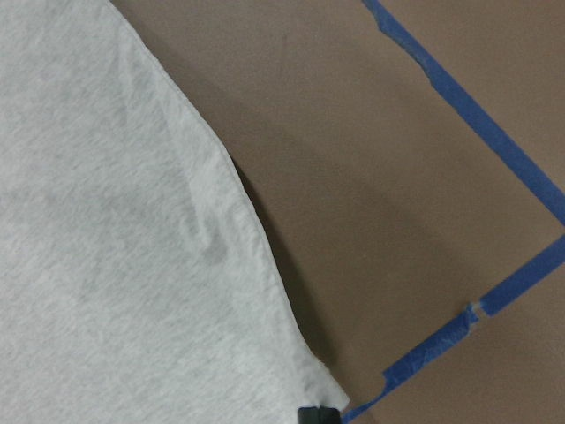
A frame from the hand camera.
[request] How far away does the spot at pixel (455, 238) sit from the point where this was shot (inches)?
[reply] around 8 inches
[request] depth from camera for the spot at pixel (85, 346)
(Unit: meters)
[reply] around 0.24 meters
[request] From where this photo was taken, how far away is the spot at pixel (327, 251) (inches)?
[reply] around 9 inches
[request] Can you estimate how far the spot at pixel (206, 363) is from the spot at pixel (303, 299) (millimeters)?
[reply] around 66 millimeters
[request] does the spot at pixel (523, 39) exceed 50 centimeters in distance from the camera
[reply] no
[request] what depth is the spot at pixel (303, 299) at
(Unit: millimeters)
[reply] around 219 millimeters
